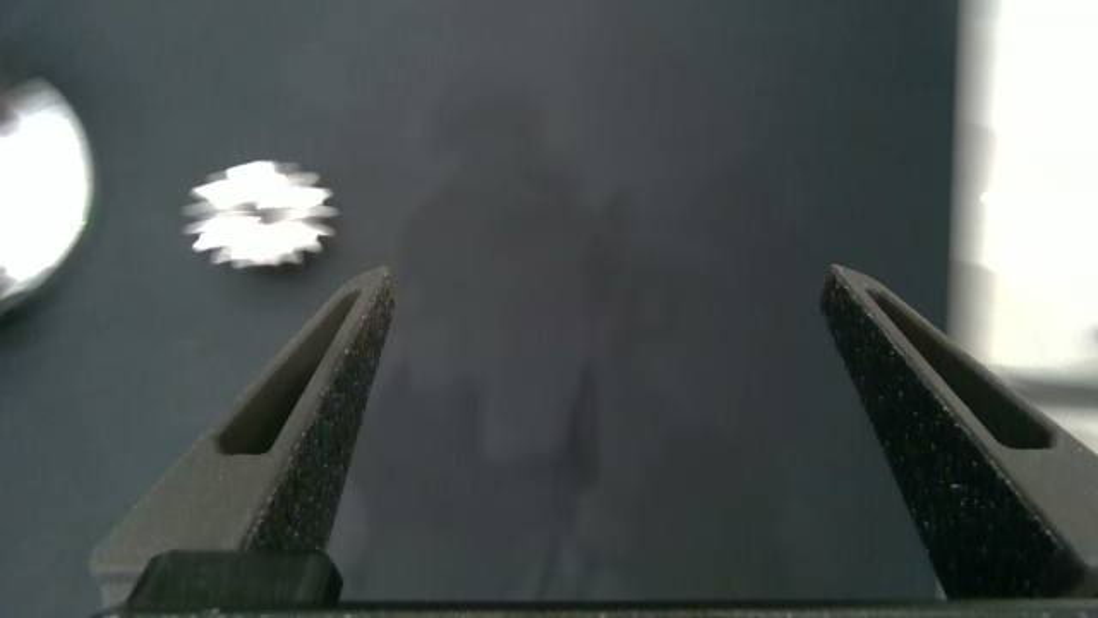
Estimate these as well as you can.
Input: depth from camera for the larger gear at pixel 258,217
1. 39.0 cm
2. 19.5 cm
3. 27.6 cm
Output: 3
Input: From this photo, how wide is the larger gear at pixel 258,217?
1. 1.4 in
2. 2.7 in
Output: 2
